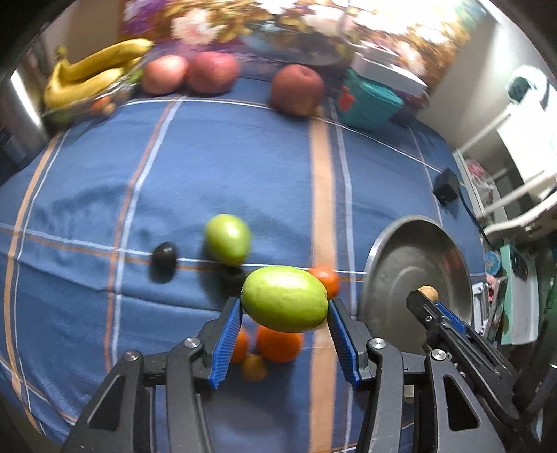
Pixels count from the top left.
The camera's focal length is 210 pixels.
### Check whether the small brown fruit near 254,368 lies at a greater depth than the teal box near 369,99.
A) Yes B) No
B

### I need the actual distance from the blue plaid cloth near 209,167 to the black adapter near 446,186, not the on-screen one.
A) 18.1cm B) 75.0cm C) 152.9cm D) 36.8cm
D

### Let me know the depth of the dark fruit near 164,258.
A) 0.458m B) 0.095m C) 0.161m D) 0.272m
C

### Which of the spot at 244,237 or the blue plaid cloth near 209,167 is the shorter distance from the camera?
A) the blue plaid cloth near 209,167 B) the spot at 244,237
B

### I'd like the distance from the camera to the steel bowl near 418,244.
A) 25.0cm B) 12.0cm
A

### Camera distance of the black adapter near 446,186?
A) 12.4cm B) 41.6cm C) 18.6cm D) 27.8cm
D

